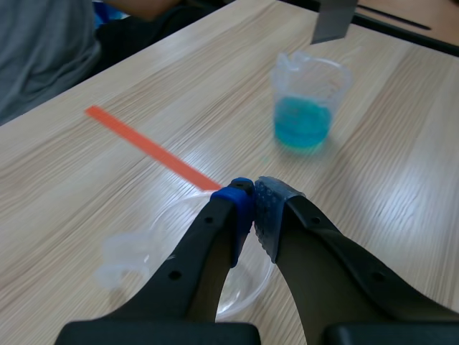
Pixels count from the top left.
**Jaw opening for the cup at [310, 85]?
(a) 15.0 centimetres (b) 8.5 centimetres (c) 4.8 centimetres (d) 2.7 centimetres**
b

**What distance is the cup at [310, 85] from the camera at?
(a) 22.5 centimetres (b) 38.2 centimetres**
b

